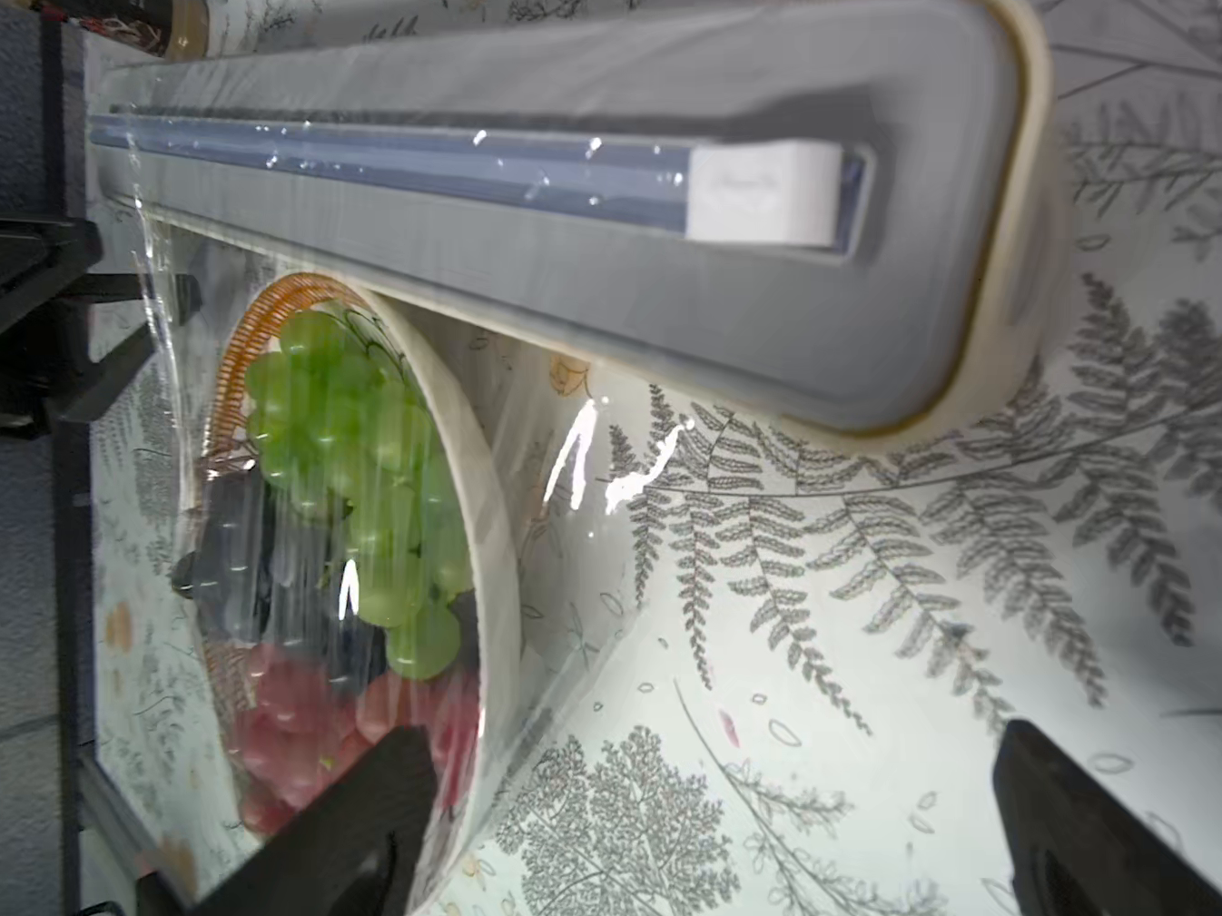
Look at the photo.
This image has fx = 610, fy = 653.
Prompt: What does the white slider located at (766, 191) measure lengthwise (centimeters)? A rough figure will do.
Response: approx. 2cm

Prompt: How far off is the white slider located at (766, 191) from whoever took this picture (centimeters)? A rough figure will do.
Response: approx. 8cm

